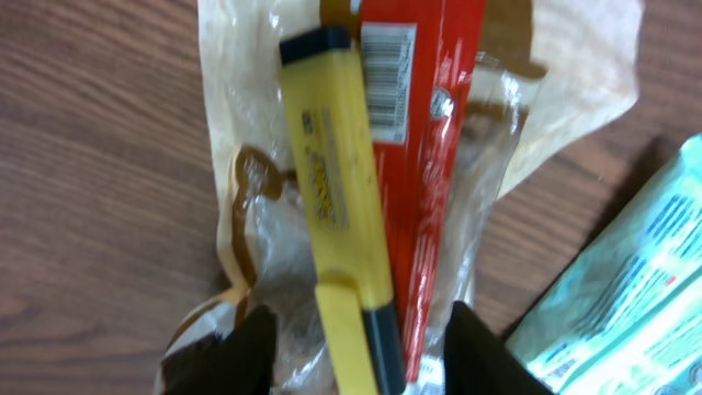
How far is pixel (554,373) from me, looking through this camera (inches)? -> About 6.0 inches
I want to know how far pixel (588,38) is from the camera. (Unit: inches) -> About 4.9 inches
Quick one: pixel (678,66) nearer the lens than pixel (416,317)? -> Nope
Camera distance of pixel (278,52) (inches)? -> About 4.4 inches
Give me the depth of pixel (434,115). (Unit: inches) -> About 4.0 inches
